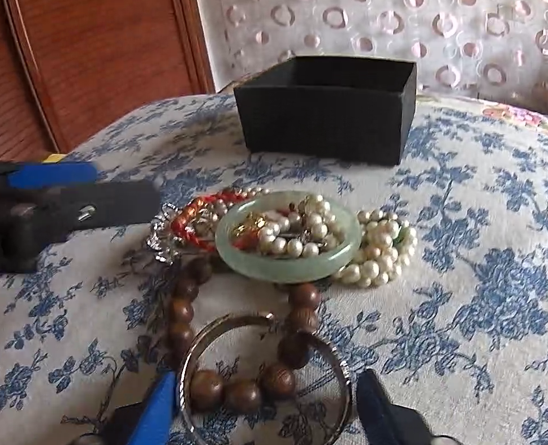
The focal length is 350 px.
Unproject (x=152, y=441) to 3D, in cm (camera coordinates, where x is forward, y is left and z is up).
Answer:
(7.8, 3.4, -5.9)

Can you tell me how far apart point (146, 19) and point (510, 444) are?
1.388 m

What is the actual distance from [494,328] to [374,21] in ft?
6.904

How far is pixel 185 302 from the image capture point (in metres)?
0.152

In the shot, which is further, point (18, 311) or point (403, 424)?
point (18, 311)

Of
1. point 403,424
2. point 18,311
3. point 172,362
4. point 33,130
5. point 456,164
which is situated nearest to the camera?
point 403,424

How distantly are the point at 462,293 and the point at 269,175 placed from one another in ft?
0.511

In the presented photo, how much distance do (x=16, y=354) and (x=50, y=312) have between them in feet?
0.112

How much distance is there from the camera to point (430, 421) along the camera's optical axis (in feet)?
0.332

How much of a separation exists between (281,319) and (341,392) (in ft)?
0.145

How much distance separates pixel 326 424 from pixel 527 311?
111mm

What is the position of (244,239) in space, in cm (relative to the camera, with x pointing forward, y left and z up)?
(16.8, 1.4, -0.8)

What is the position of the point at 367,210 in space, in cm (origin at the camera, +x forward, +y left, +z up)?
(20.4, -5.6, 0.9)

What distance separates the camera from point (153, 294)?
17.3 centimetres

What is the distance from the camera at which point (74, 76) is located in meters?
0.847

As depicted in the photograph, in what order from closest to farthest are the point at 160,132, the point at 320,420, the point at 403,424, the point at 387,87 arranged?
the point at 403,424, the point at 320,420, the point at 387,87, the point at 160,132

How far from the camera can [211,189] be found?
24.8 centimetres

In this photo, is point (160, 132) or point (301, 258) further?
point (160, 132)

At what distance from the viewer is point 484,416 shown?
98 mm

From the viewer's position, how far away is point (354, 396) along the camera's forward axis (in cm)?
11.4

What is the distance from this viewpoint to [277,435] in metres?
0.107

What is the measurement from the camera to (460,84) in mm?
1759

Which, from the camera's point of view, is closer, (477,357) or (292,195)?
(477,357)
